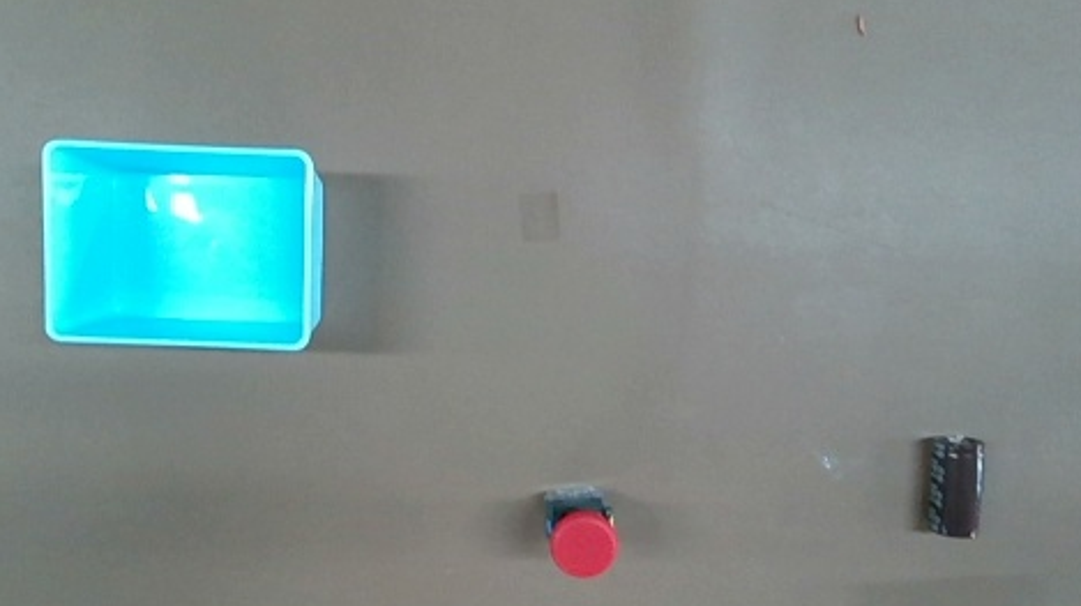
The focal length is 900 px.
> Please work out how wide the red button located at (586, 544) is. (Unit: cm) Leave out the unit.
3.7
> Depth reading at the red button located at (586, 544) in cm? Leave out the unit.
51.6
